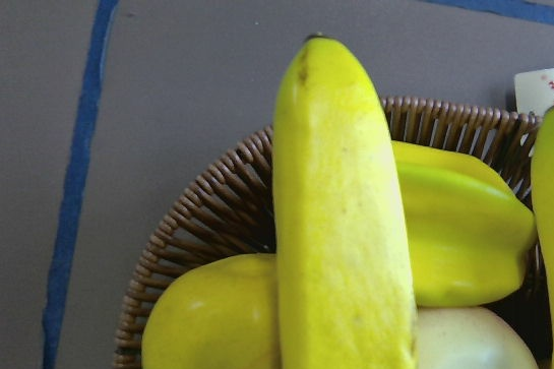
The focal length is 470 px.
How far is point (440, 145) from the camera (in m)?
0.204
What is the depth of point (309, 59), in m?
0.135
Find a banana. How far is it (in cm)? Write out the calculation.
Pixel: (347, 305)
Endpoints: (277, 263), (408, 261)
Size in pixels = sqrt((408 - 277)^2 + (263 - 261)^2) = 131 px
Actual size: about 3.7 cm
Depth = focal length * actual size / size in pixels = 470 * 3.7 / 131 = 13.3 cm
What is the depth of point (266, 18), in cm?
23.6
